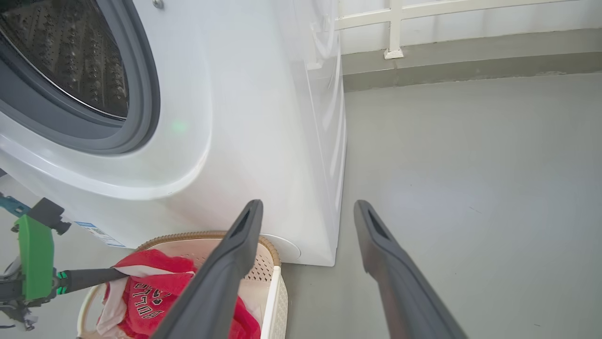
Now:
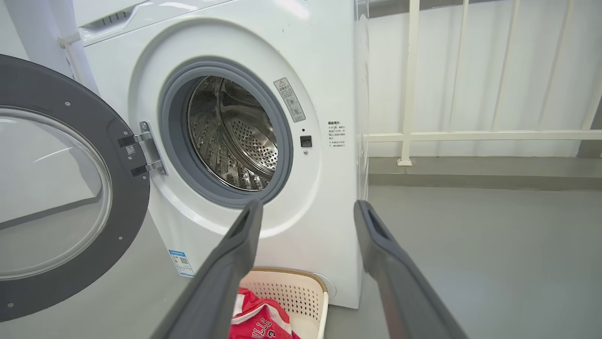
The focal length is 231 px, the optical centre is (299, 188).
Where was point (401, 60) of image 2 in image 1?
out of view
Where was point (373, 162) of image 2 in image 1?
[351, 59]
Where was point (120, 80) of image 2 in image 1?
out of view
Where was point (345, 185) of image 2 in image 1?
[268, 74]
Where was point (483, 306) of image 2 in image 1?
[501, 241]
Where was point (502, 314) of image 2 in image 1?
[527, 250]
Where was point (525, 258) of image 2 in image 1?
[552, 168]
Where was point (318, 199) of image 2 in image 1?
[224, 117]
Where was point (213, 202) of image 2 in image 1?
[77, 149]
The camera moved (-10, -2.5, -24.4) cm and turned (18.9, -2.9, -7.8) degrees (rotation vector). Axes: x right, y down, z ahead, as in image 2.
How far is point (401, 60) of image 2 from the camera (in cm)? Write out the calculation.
Match in image 1: out of view, so can't triangulate
Depth by eye ≈ 119.8 cm
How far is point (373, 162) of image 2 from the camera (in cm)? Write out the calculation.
Match in image 1: (351, 59)
Lens distortion: small
With the camera's turn undone = (351, 59) rotated by (-18.9, 2.9, 7.8) degrees = (368, 153)
Shift in y = 153 − 162 = -9 px, too small to triangulate
Depth by eye ≈ 142.3 cm
